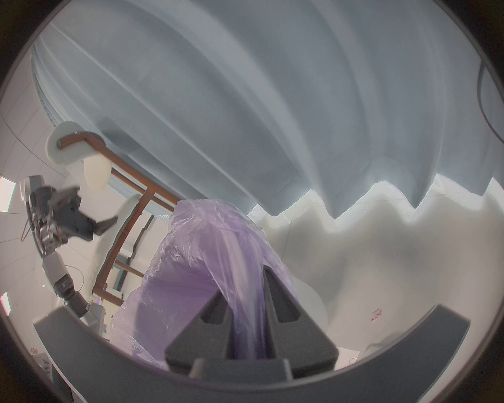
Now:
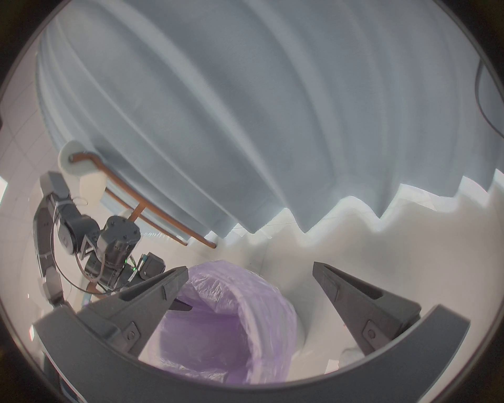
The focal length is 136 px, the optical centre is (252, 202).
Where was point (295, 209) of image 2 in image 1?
[328, 190]
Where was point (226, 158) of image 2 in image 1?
[248, 131]
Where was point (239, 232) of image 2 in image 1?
[257, 214]
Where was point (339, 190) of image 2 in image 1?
[372, 173]
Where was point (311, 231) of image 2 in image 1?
[342, 216]
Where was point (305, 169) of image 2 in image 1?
[343, 146]
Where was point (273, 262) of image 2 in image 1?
[296, 248]
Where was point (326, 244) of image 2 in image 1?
[355, 232]
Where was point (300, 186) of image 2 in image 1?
[335, 165]
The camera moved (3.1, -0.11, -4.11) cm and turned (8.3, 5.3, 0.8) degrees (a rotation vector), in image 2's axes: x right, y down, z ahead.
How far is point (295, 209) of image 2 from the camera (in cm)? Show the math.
Same point in image 1: (328, 190)
Lens distortion: too large to triangulate
Depth by eye ≈ 33.7 cm
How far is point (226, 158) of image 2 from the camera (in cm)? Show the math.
Same point in image 1: (248, 131)
Lens distortion: small
Corrected for the turn = (248, 131) rotated by (-8.3, -5.3, -0.8) degrees = (235, 154)
Shift in x = 235 - 226 = 9 px, too small to triangulate
Depth by eye ≈ 36.0 cm
